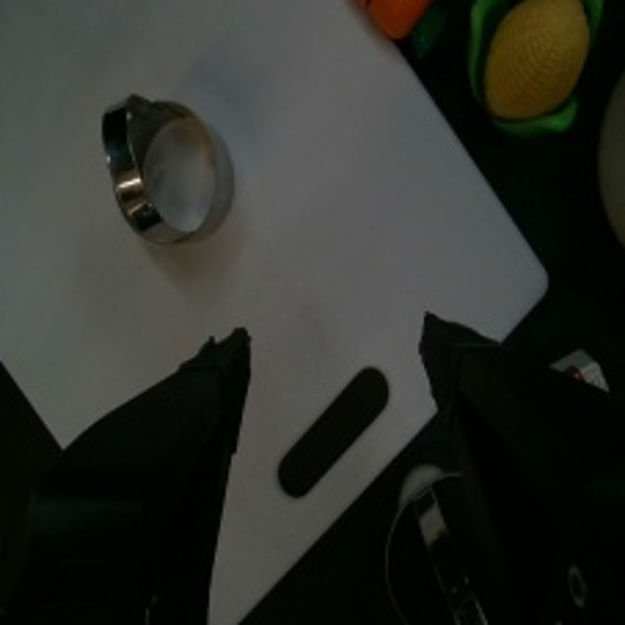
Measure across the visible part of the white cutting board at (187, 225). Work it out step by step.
True size ≈ 29.1 cm
Edge pixels: (1, 354), (409, 73)
Size in the image = √((409 − 1)² + (354 − 73)²) = 495 px
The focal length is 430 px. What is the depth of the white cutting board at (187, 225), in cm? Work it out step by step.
Depth = focal length × true size ÷ size in the image = 430 × 29.1 ÷ 495 = 25.3 cm
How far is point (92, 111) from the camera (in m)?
0.266
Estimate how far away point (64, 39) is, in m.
0.265
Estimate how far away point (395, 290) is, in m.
0.257
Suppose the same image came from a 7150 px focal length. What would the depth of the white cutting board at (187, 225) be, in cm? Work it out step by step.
Depth = focal length × true size ÷ size in the image = 7150 × 29.1 ÷ 495 = 420.3 cm
